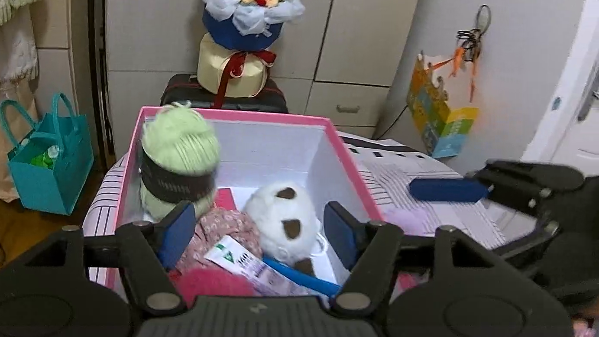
Q: Which of the toothpaste tube or the flower bouquet sits with a smaller gap to the image's upper border?
A: the flower bouquet
Q: If the green yarn ball near x=179, y=160 were slid sideways to the nearer side edge of the photo, which edge would it reach, right or left?
A: left
